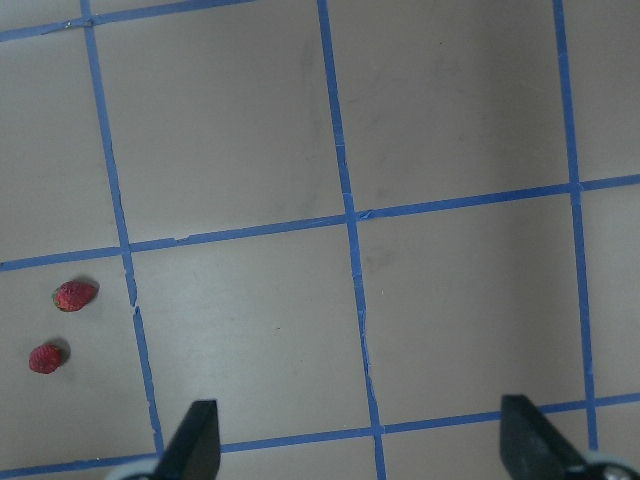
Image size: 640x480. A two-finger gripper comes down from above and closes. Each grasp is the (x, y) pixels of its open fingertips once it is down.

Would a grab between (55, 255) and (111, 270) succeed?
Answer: No

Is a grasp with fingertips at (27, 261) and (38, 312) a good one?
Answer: No

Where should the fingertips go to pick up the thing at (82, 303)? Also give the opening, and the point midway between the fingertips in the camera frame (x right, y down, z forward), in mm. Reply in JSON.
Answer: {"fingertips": [[66, 272], [87, 316]], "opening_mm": 52, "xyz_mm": [-262, 57, 495]}

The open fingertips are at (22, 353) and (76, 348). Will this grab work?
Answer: Yes

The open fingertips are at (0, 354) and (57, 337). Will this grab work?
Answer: No

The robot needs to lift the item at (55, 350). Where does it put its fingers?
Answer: [[37, 336], [63, 375]]

